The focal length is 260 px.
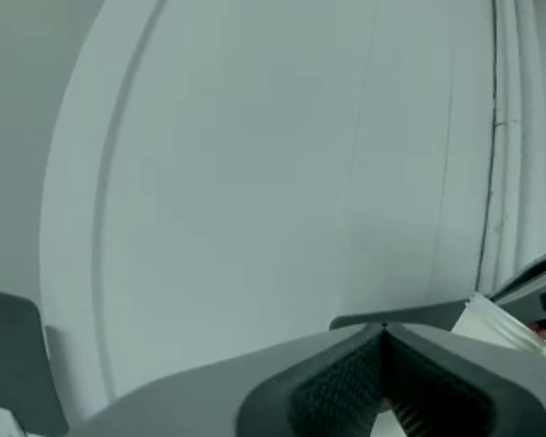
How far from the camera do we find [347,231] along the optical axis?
54.7cm

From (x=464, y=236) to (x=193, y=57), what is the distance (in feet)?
2.71

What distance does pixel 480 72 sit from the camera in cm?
60.0

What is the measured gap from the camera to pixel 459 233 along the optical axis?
0.62 metres

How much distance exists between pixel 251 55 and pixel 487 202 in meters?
0.78

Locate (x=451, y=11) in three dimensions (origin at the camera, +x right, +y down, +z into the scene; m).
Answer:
(0.516, -0.707, 0.561)

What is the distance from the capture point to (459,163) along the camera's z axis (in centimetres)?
60.4

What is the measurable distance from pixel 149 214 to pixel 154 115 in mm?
165

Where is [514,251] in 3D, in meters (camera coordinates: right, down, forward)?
(0.754, 0.126, 0.582)

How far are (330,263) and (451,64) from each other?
0.70 meters

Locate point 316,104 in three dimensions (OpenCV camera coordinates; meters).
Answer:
(0.079, -0.237, 0.514)

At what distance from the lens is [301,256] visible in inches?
20.83

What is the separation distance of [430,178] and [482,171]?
0.24 m

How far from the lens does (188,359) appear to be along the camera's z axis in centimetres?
48.8

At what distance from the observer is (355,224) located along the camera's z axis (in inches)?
21.69

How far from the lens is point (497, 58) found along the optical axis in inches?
22.71

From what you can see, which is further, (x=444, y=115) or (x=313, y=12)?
(x=444, y=115)

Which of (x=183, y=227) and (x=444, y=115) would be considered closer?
(x=183, y=227)

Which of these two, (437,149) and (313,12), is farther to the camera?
(437,149)

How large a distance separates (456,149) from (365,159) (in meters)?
0.33

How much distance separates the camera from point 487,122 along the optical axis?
2.016 feet
